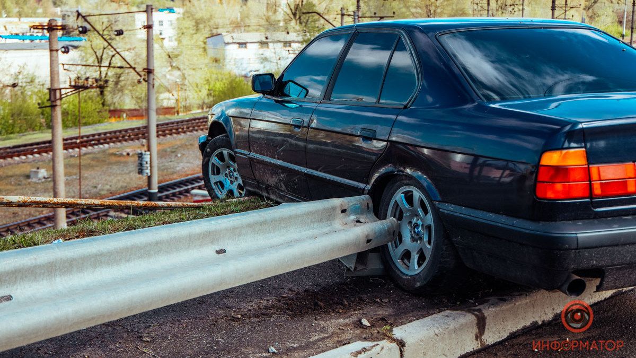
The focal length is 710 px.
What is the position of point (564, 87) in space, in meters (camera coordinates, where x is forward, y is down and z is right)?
(3.95, -0.51, 1.36)

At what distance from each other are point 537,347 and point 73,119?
156 feet

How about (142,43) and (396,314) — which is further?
(142,43)

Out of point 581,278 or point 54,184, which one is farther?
point 54,184

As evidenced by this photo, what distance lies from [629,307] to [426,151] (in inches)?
61.1

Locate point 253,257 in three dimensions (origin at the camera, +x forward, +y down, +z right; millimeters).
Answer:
(3457, 380, -315)

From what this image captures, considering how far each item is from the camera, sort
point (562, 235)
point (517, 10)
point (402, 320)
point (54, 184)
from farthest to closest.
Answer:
1. point (517, 10)
2. point (54, 184)
3. point (402, 320)
4. point (562, 235)

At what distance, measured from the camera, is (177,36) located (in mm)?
67312

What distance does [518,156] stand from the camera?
328 cm

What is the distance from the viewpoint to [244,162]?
20.0 feet

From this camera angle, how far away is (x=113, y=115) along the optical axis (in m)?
57.7

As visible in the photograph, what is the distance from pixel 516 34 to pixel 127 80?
184ft

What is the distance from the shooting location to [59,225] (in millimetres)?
19953

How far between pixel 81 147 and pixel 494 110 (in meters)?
29.8

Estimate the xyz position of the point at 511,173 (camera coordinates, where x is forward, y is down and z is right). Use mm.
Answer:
(3305, -27, 898)

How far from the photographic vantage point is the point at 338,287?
14.1ft

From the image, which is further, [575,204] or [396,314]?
[396,314]

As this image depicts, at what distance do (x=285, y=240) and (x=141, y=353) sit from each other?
988 mm

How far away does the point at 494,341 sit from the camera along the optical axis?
12.1 feet

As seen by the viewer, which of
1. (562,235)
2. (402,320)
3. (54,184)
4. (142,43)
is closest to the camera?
(562,235)

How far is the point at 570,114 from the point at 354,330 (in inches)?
58.0

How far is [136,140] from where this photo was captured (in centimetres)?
3341

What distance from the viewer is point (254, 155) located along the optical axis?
19.1 feet
